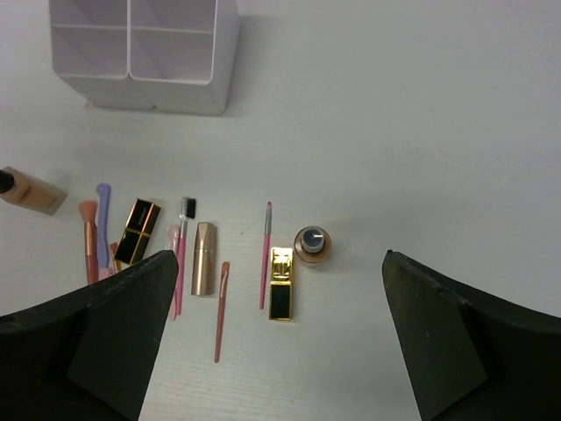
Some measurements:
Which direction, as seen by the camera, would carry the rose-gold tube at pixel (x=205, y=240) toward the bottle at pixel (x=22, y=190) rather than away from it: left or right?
Left.

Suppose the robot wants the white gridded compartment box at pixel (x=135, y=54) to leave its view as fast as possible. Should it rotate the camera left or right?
Right.

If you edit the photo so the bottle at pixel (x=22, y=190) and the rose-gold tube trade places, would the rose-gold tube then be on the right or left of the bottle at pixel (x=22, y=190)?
Left.

